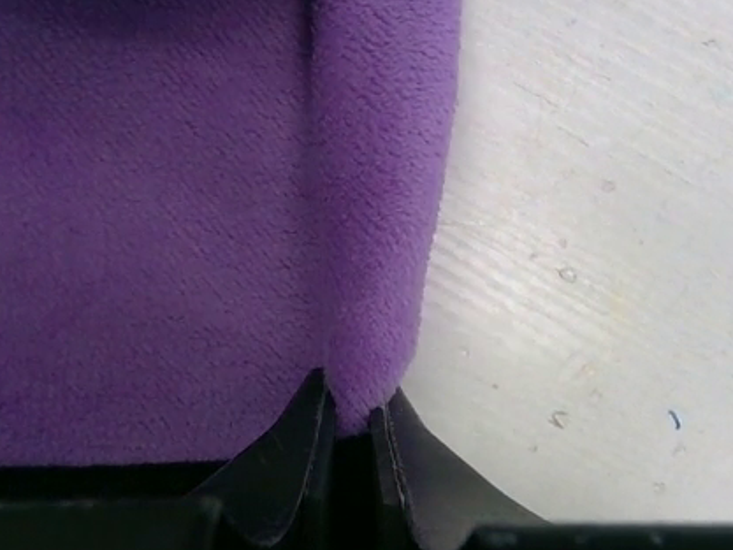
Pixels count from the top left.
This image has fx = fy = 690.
Measured from the camera, the surface at 74,108 is 15.3 centimetres away.
The distance of the surface at 554,211 from the surface at 482,501 is about 10.8 centimetres.
The Euclidean distance from the surface at 326,452 to the surface at 43,173 measures 9.7 centimetres.
The surface at 698,413 sits 17.6 centimetres from the camera.
The range from the camera to the surface at 326,452 is 9.9 centimetres.
Measured from the camera, the closer of the surface at 554,211 and the surface at 405,434 is the surface at 405,434.
